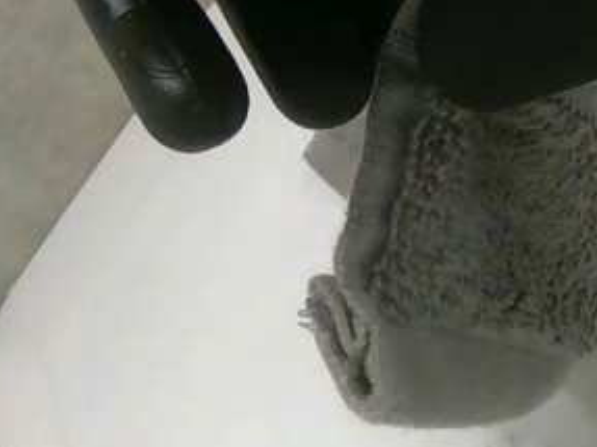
What's the front-to-back distance from the point at [531, 421] to the point at [250, 329], relative to the camera? approx. 17.0 cm
For my depth test, please say which of the point at [204, 333] and the point at [67, 163] is the farther object. the point at [67, 163]
From where this photo was taken, how far away is the point at [198, 362]? approx. 47.5 cm
How do the point at [109, 294] and the point at [92, 148] compare, which is closer to the camera? the point at [109, 294]
Distance from the point at [204, 333] to the point at [92, 148]? approx. 35.1 cm
Checking: how far is the point at [198, 362] from the point at [250, 329]? approx. 4.5 cm
